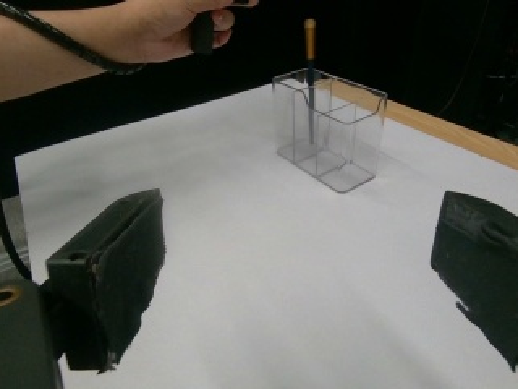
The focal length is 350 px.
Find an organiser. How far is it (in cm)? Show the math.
Location: (309, 106)
Endpoints: (318, 179), (331, 75)
Apparent size = sqrt((331 - 318)^2 + (179 - 75)^2) = 105 px
Actual size ≈ 12.4 cm
Depth = focal length * actual size / apparent size = 350 * 12.4 / 105 = 41.3 cm
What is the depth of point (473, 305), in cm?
7.8
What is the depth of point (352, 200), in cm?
38.7
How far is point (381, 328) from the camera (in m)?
0.261
